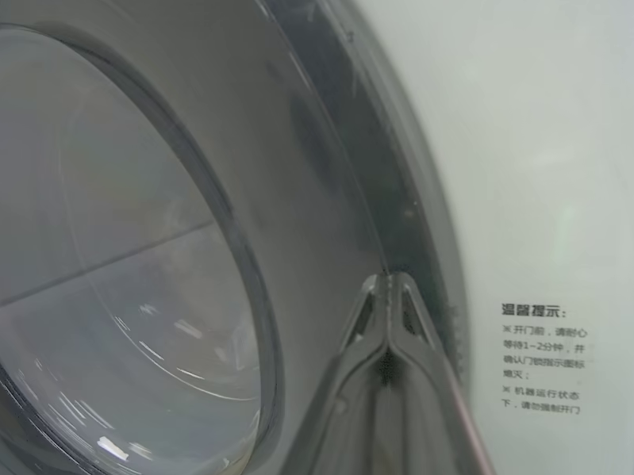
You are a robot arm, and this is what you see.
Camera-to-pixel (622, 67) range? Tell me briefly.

0.104 m or so.

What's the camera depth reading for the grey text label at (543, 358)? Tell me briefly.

Estimated at 0.133 m.

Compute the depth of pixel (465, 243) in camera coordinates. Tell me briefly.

I'd say 0.126 m.

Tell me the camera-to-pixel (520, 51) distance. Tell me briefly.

I'd say 0.112 m.

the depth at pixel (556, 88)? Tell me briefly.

I'd say 0.112 m.

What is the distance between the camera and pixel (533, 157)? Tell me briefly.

Its depth is about 0.118 m.

